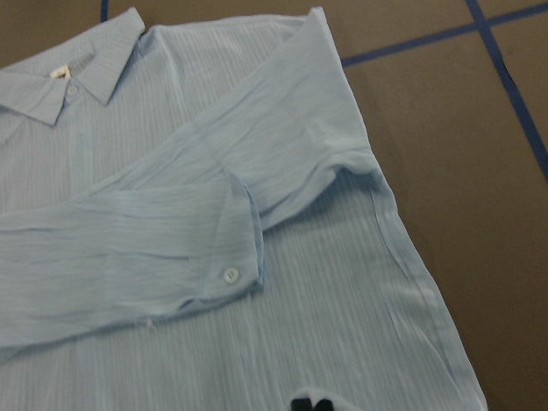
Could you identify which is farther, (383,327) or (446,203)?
(446,203)

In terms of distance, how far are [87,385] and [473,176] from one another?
1.164 feet

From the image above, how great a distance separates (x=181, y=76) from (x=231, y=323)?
10.27 inches

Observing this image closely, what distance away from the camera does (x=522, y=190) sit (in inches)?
12.11

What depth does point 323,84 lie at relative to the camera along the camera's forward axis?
37.7 cm

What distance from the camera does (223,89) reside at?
410mm

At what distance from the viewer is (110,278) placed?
366 millimetres

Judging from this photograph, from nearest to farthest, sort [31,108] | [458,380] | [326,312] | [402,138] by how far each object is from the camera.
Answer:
1. [458,380]
2. [326,312]
3. [402,138]
4. [31,108]

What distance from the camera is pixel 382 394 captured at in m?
0.280

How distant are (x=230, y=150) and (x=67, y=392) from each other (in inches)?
9.73

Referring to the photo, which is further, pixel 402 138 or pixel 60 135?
pixel 60 135

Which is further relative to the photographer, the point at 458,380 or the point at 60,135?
the point at 60,135

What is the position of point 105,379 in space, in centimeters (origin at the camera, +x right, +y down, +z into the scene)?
(-13.7, 14.2, 33.1)

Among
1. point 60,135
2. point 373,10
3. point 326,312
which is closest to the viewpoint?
point 326,312

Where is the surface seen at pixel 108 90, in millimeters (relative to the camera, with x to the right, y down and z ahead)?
(-184, -128, 451)

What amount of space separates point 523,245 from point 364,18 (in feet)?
0.855

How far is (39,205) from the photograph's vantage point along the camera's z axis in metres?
0.417

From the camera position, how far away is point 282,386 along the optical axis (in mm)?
296

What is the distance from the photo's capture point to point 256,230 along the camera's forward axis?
348 millimetres

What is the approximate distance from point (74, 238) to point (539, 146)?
16.34 inches

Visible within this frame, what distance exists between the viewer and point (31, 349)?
1.172 feet

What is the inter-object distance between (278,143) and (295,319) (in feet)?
0.511

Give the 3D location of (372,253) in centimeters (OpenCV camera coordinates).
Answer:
(7.7, 3.7, 31.7)
